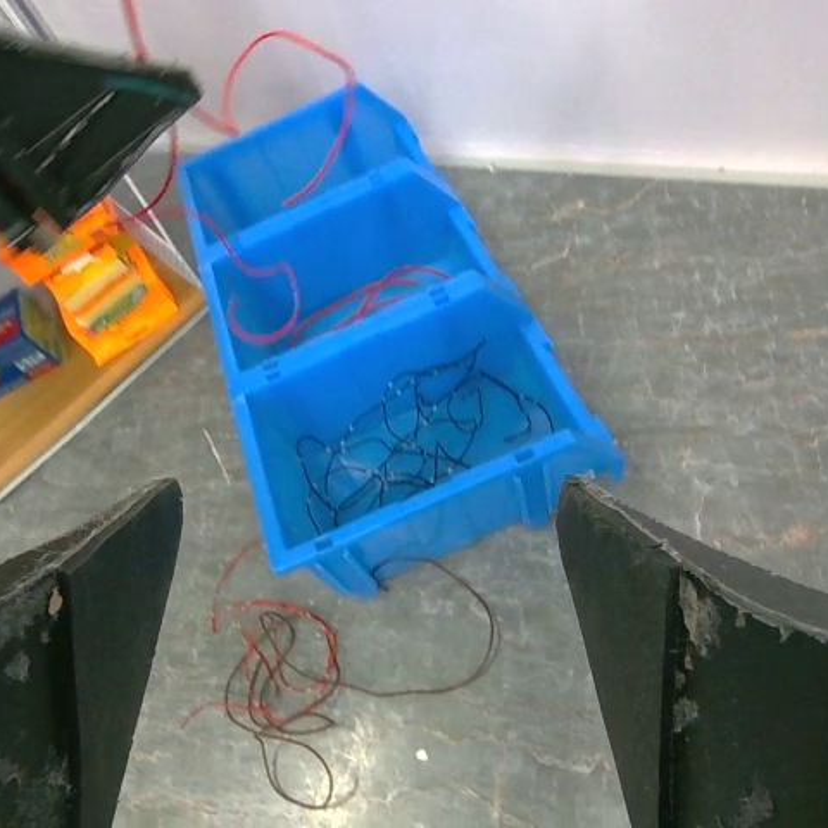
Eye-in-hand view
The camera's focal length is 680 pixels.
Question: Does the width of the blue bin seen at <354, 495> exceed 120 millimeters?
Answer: yes

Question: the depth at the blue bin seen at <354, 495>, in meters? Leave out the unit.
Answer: 0.545

